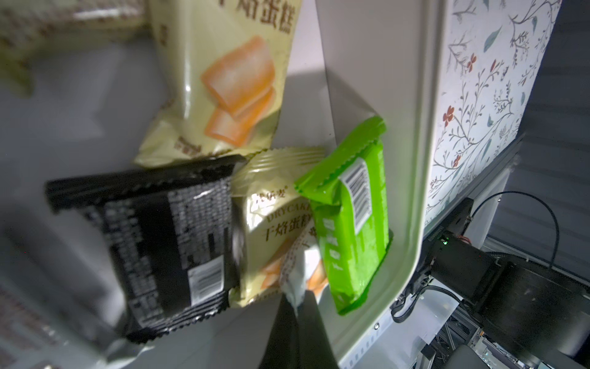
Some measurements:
Question: Calculate the distance from the spot at pixel column 290, row 234 to the spot at pixel column 278, row 23. I need it in cm. Return JSON.
Answer: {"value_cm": 8.3}

Question: Say how much deeper the spot at pixel column 449, row 80 sits than the spot at pixel column 437, row 85. I need it in cm. Return JSON.
Answer: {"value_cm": 11.0}

Question: Work out how far the white packet at column 295, row 274 is from the spot at pixel column 449, row 80. I need it in cm. Return JSON.
Answer: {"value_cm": 20.3}

Question: camera to the spot at pixel column 278, row 23 distance pls
I need it in cm. Return JSON.
Answer: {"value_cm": 6.2}

